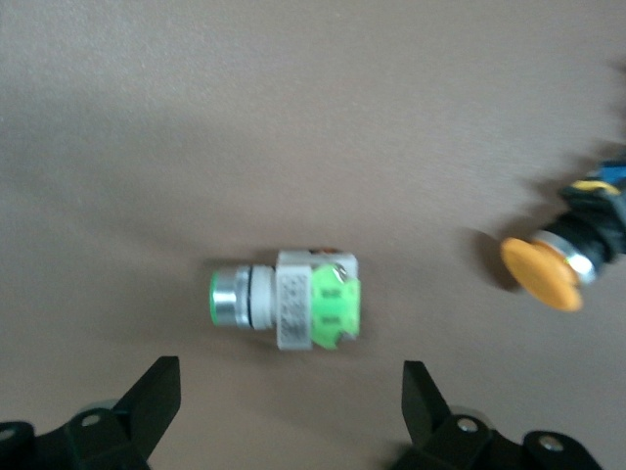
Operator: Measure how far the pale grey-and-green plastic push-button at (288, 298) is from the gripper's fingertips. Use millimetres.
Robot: 40mm
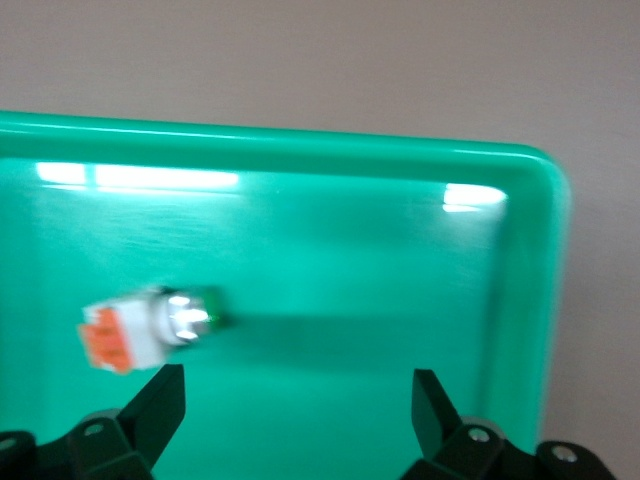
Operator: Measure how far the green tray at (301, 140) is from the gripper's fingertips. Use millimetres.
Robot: 119mm
